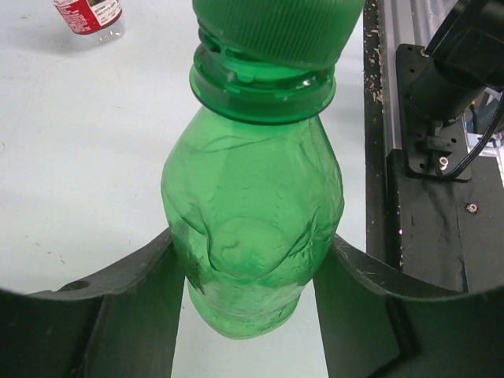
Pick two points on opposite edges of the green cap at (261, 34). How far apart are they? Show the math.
True size: about 2.6 cm
Edge pixels: (214, 34), (350, 34)
Size in pixels = 350 - 214 = 136 px
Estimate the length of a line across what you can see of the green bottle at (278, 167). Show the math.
True size: about 5.4 cm
Edge pixels: (168, 157), (339, 173)
Size in pixels = sqrt((339 - 168)^2 + (173 - 157)^2) = 172 px
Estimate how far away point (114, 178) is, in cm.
31.9
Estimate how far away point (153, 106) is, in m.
0.360
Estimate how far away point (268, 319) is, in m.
0.132
